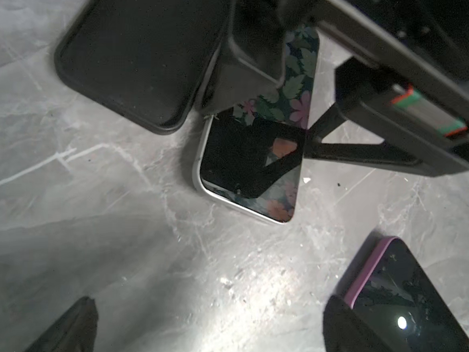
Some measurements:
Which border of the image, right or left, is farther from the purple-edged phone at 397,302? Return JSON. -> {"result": "left"}
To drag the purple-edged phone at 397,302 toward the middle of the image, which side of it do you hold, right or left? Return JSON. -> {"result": "left"}
